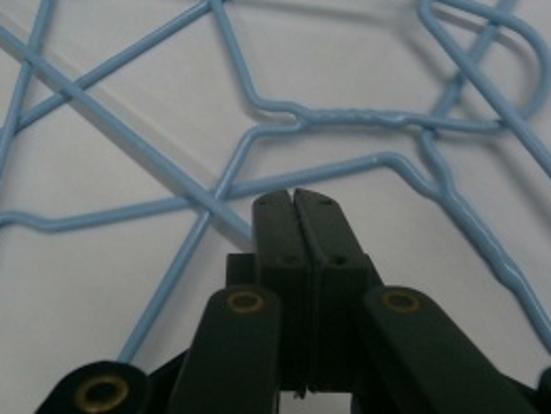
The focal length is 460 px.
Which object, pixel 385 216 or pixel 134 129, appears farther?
pixel 134 129

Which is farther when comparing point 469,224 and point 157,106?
point 157,106

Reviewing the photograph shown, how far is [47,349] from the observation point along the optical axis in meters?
0.155

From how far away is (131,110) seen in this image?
180 mm

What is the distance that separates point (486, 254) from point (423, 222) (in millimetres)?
21

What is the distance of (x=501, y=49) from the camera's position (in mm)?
170

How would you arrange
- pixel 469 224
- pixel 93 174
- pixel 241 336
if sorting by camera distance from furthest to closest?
pixel 93 174 > pixel 469 224 > pixel 241 336

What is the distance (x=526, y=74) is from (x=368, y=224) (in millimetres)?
79

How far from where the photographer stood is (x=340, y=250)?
8.2cm

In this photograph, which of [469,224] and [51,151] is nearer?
[469,224]

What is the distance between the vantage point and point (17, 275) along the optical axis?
0.539 ft

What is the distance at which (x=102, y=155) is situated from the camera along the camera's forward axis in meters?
0.176

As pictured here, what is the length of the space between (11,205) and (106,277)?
52 millimetres

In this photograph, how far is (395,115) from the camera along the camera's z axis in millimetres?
166

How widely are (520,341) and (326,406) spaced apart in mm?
61

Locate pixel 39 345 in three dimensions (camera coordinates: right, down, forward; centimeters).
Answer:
(-8.3, 4.9, 15.6)

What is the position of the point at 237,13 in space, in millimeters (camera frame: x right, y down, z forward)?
(-16, -80, 189)

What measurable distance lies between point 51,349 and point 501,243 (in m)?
0.154

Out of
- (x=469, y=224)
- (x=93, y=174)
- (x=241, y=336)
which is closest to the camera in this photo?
(x=241, y=336)

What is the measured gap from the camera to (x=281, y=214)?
0.313 ft

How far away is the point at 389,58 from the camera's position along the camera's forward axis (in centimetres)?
17.5

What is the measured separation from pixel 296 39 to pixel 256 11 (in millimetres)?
22

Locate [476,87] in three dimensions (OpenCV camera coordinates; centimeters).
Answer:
(7.1, -4.2, 16.6)
